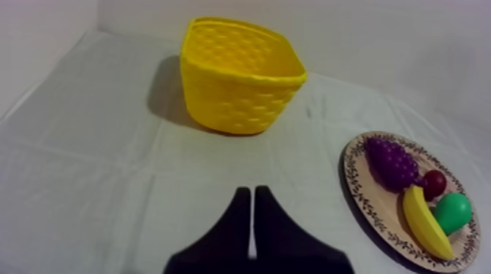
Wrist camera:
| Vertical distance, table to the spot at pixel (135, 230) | 0 mm |
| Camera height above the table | 280 mm |
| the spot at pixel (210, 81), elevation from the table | 93 mm |
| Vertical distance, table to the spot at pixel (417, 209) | 33 mm |
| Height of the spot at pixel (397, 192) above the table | 0 mm |
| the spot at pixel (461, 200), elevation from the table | 62 mm |
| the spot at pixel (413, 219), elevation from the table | 21 mm |
